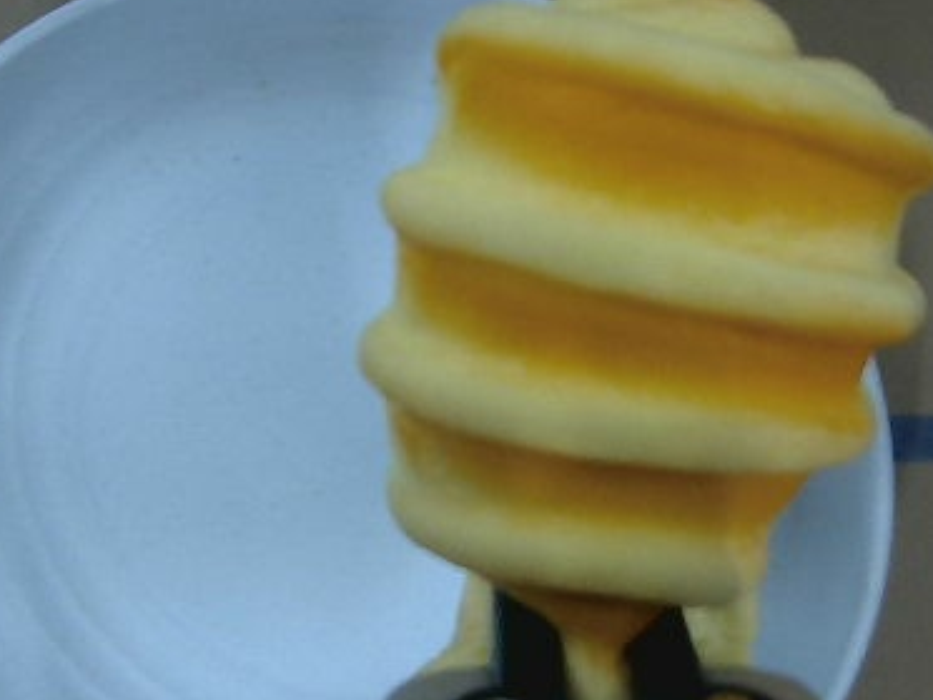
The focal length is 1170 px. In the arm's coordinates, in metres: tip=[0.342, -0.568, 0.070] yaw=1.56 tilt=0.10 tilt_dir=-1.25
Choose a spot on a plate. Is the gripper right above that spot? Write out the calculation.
Plate: at (99, 425)
Where the gripper would land: (577, 620)
Offset right in the picture ≈ -0.101 m
Offset up in the picture ≈ 0.002 m
Picture right, in the arm's axes = (cos(yaw), sin(yaw)) = (cos(1.56), sin(1.56)) = (0.011, 1.000)
Picture up, in the arm's axes = (-sin(yaw), cos(yaw)) = (-1.000, 0.011)
Move = offset right * picture right + offset up * picture up = -0.101 * (0.011, 1.000) + 0.002 * (-1.000, 0.011) = (-0.003, -0.101) m
Target = tip + move = (0.342, -0.568) + (-0.003, -0.101) = (0.339, -0.669) m
Length of the move = sqrt((-0.003)^2 + (-0.101)^2) = 0.101 m
Lined up (within 0.02 m)? 0.101 >= 0.02, so no
